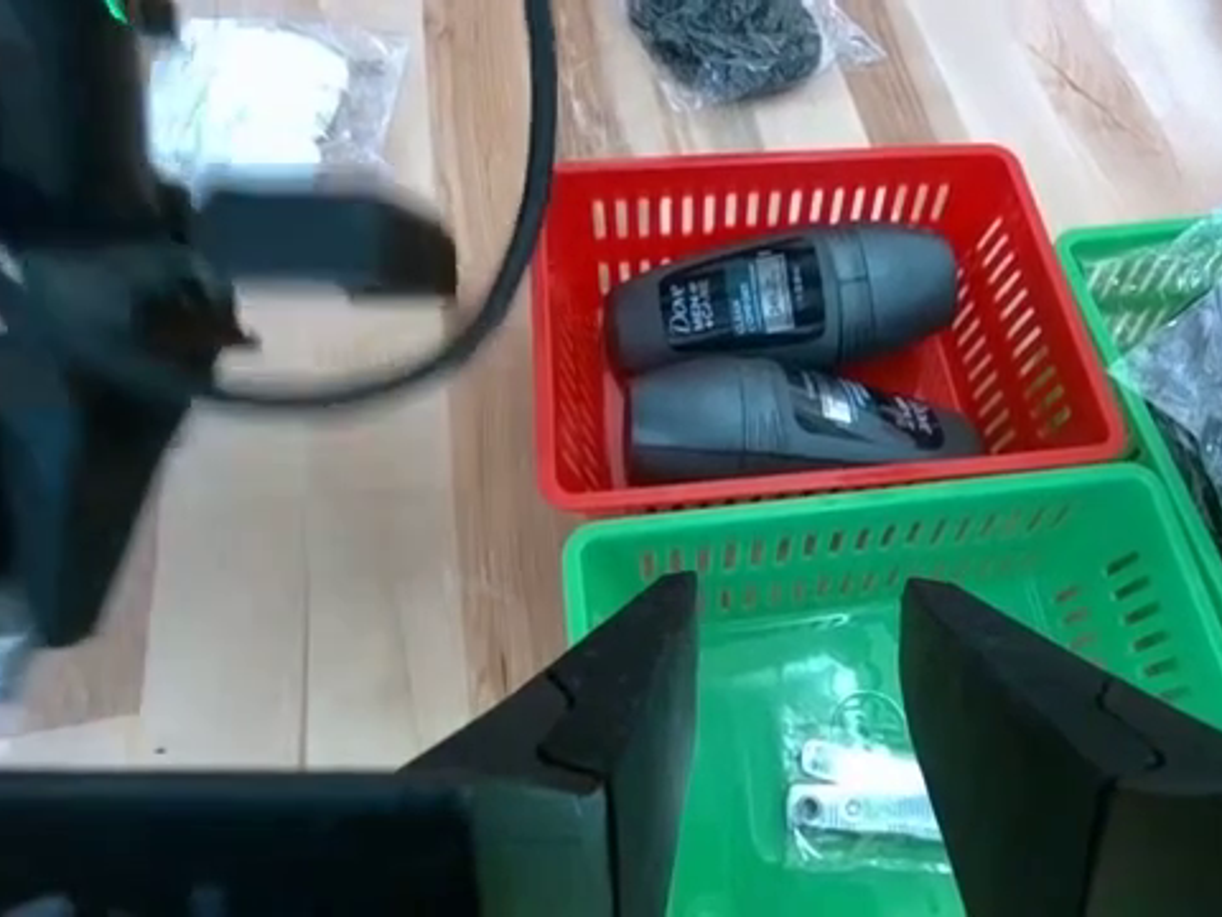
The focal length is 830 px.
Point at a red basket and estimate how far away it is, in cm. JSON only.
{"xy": [645, 212], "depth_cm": 26.2}
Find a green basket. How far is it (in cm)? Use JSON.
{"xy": [1057, 543], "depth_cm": 23.5}
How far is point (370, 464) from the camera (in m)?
0.260
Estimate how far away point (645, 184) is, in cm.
25.3
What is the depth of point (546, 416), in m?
0.208
